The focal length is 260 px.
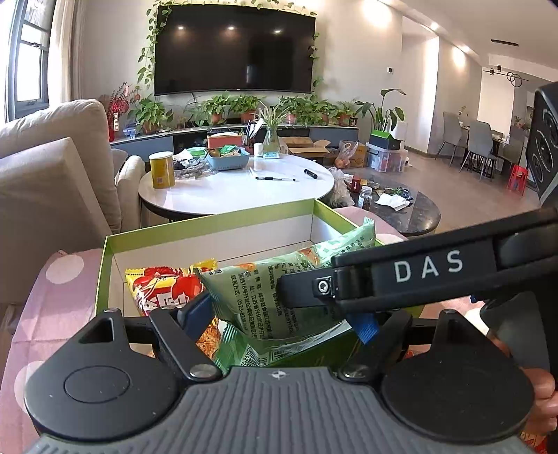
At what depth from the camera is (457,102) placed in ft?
11.12

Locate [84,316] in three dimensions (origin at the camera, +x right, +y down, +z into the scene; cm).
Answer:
(-21.8, 9.2, 22.4)

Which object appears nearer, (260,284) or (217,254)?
(260,284)

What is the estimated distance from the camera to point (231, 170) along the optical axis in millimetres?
1002

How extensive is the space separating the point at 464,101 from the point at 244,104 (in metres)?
4.11

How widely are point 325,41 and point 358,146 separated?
4.120 ft

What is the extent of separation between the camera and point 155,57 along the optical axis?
171.8cm

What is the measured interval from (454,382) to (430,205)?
118.4cm

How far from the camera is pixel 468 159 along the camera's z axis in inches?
137.63

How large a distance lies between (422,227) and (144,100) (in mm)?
2220

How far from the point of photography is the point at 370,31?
234.4 cm

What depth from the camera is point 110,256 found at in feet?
0.79

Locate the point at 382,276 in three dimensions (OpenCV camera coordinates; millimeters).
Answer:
(32, 13, 75)

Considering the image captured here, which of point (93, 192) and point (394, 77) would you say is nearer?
point (93, 192)

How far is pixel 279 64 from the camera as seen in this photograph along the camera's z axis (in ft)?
7.21

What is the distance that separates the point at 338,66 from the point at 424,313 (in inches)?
117.83

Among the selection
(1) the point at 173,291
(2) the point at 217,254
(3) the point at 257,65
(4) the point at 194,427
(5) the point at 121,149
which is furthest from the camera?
(3) the point at 257,65

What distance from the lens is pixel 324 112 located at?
248.9cm

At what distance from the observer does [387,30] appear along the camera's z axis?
2403 mm

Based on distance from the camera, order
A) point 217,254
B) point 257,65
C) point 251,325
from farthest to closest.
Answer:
1. point 257,65
2. point 217,254
3. point 251,325

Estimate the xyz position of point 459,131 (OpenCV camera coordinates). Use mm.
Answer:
(2927, -1676, 3260)

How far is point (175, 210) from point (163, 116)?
1.71 m

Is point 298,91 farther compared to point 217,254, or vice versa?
point 298,91
